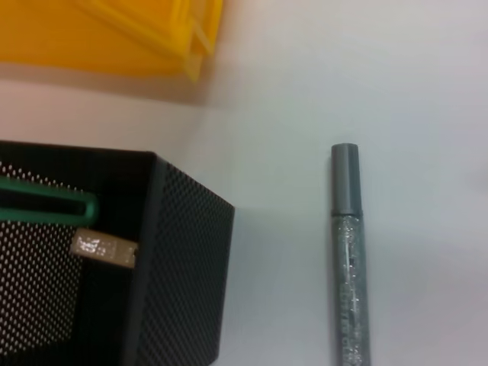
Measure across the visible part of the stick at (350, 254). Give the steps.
True span ≈ 1.4 cm
Edges: (332, 255), (365, 254)
Span in the image = sqrt((365 - 332)^2 + (255 - 254)^2) = 33 px
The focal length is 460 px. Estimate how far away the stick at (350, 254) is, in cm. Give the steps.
Depth = focal length * true span / span in the image = 460 * 1.4 / 33 = 19.5 cm
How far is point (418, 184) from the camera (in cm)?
20.7
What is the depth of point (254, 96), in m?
0.23
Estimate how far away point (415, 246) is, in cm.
20.3
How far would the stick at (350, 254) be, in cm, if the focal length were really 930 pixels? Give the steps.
Depth = focal length * true span / span in the image = 930 * 1.4 / 33 = 39.5 cm
